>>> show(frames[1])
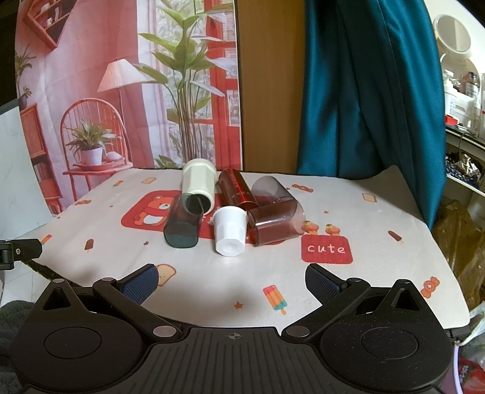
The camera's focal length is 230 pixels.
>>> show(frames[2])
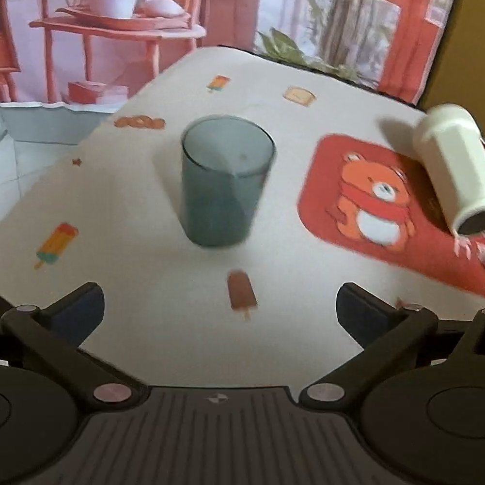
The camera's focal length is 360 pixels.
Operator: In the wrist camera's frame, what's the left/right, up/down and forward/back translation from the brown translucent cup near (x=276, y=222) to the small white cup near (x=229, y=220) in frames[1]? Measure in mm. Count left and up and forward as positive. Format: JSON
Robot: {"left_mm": 78, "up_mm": 3, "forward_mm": -1}
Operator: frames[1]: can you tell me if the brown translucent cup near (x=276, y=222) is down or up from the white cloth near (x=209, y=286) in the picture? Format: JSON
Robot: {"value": "up"}
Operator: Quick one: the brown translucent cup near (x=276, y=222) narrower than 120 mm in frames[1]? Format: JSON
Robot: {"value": true}
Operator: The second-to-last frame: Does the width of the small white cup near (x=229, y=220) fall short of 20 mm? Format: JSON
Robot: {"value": false}
